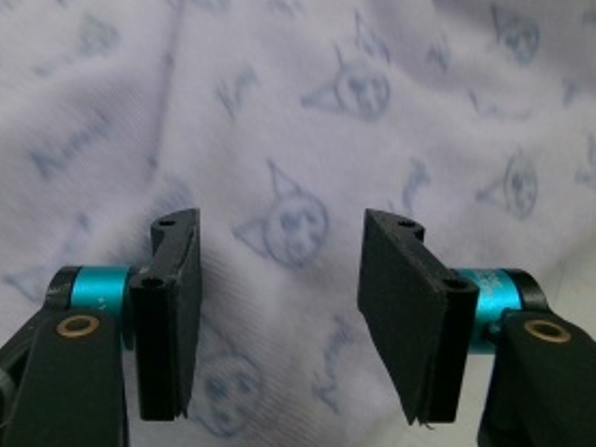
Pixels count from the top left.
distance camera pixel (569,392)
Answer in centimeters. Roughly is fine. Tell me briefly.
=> 6 cm, roughly.
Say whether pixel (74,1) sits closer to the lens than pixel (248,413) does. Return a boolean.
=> false
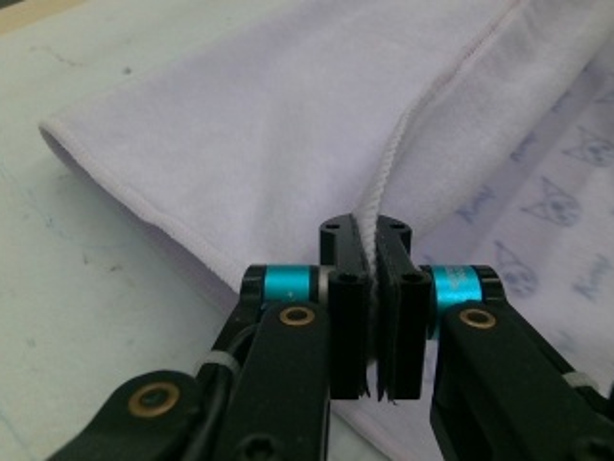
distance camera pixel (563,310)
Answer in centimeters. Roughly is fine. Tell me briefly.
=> 17 cm, roughly.
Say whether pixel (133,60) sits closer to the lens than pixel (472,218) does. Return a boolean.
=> false
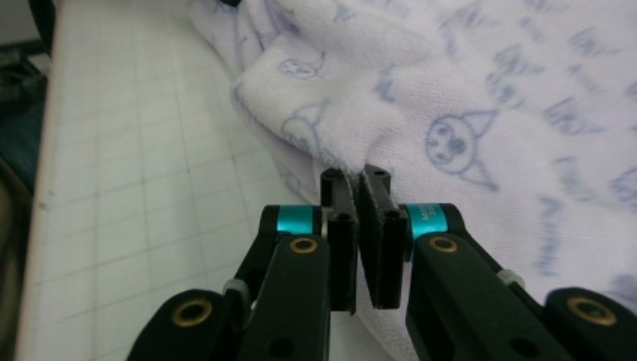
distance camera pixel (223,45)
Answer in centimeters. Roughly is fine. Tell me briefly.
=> 22 cm, roughly.
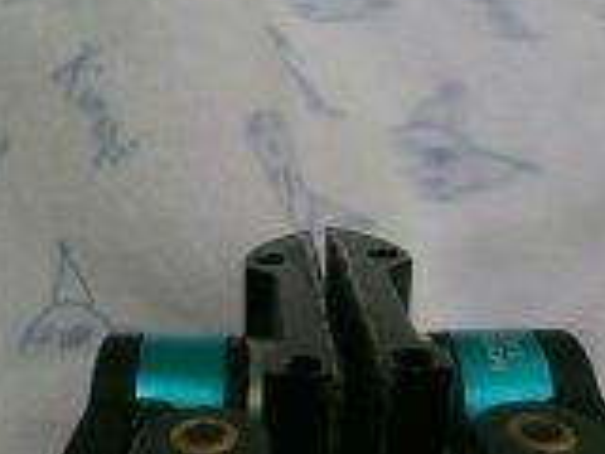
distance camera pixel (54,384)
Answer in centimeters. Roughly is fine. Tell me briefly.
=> 14 cm, roughly.
